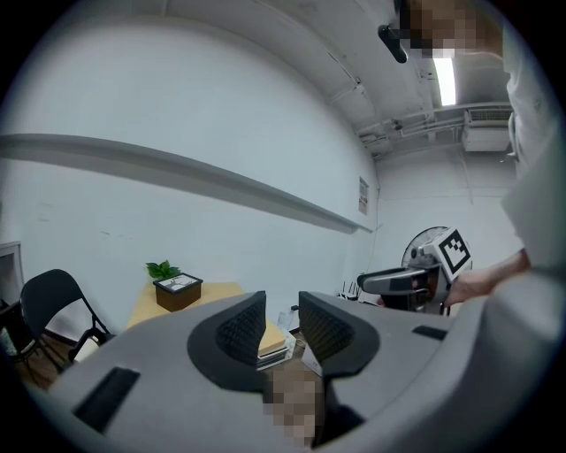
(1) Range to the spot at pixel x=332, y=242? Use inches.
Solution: 68.8 in
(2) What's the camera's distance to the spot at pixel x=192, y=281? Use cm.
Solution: 59.9 cm
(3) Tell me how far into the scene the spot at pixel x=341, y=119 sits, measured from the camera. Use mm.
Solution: 1678 mm
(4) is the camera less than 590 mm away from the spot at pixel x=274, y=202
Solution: no
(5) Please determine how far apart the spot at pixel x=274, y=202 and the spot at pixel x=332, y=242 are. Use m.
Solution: 1.047 m
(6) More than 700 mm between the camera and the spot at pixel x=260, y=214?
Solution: yes
